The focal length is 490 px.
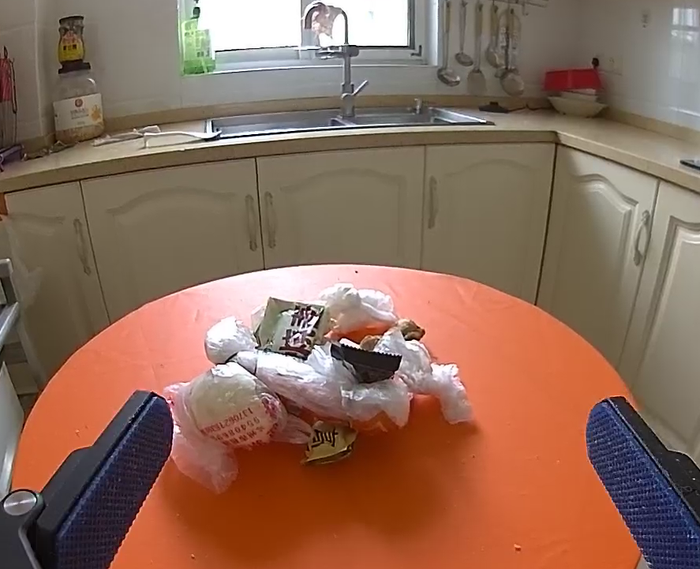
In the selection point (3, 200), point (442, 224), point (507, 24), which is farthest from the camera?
point (507, 24)

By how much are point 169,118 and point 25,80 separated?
1.694ft

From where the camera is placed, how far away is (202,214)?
3.783 feet

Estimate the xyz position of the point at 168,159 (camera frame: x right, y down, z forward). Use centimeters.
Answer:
(-43.4, -29.1, 107.6)

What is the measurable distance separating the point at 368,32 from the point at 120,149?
1.04 meters

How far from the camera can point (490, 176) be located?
1.32 m

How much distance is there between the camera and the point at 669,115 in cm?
141.5

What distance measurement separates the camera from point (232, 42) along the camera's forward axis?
1.53 meters

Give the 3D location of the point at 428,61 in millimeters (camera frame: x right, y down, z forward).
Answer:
(291, -838, 1684)

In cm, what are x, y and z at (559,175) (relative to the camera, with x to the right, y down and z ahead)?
(62.4, -32.1, 133.9)

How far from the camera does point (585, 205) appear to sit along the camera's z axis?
1.26 metres

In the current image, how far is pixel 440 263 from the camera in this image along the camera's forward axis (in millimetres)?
1404

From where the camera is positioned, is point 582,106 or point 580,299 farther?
point 582,106

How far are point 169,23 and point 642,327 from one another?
5.545 feet

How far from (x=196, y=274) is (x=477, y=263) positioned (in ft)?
2.67

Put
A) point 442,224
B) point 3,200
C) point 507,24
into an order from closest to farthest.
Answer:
point 3,200
point 442,224
point 507,24

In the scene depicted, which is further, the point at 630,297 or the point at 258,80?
the point at 258,80

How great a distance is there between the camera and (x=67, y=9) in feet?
3.95

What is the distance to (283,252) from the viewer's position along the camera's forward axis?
1.25 metres

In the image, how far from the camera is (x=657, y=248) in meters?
1.02

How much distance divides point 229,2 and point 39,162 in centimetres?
85.7

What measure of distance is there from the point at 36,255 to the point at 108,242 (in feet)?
0.71

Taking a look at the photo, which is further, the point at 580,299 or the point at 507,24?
the point at 507,24
